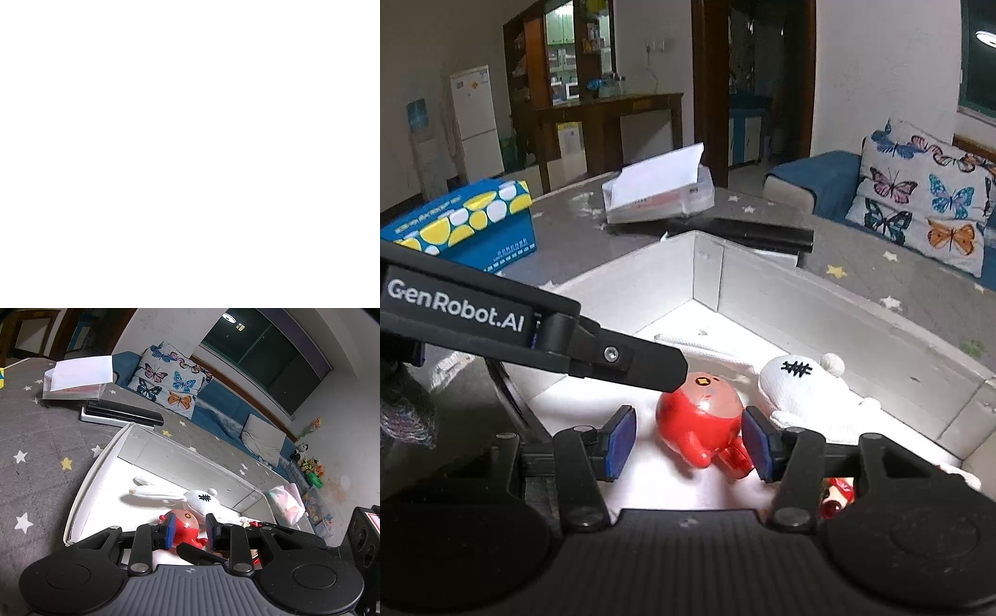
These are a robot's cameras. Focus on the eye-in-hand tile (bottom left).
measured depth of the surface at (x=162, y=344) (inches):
51.1
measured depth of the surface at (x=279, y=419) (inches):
100.8
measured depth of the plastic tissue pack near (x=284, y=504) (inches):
16.6
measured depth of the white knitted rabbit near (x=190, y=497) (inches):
9.7
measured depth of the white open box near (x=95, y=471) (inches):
5.7
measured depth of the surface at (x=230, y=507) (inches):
13.6
